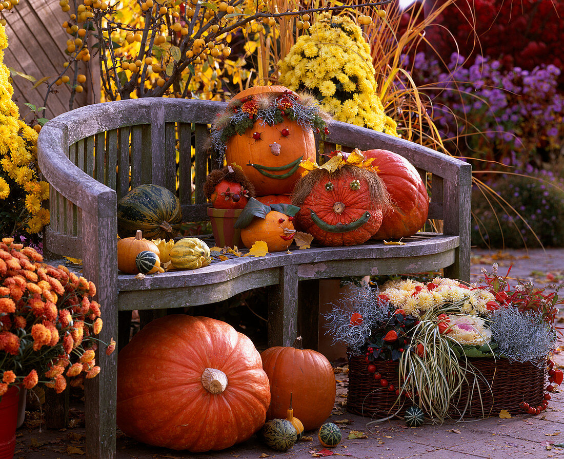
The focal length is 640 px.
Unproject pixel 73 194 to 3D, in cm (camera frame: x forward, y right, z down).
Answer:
(229, -75, -12)

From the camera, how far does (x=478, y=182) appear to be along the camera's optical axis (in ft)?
13.9

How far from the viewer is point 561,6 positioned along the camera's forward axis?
10312 millimetres

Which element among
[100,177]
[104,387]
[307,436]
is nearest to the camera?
[104,387]

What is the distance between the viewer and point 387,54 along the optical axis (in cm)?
469

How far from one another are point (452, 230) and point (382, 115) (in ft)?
3.10

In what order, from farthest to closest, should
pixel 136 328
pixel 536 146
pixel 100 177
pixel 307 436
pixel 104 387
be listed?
pixel 536 146
pixel 136 328
pixel 100 177
pixel 307 436
pixel 104 387

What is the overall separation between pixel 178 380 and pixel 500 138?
7.86 m

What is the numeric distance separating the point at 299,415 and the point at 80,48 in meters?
2.43

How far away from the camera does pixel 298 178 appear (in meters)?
3.43

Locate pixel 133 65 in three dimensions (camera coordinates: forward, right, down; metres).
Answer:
(3.50, -0.82, -0.90)

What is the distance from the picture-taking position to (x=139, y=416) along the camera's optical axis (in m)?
2.40

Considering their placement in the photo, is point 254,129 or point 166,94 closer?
point 254,129

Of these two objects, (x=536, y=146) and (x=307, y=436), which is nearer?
(x=307, y=436)

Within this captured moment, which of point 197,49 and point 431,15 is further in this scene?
point 431,15

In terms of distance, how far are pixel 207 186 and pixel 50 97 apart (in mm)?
1409

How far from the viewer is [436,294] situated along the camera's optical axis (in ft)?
9.61

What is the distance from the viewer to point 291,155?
3326 mm

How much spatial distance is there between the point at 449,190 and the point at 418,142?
156cm

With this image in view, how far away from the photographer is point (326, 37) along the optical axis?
4168 millimetres

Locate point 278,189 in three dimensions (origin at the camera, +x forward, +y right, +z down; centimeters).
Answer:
(341, -2, -21)

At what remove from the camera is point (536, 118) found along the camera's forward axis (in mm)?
9961

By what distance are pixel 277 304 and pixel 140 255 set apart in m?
0.85
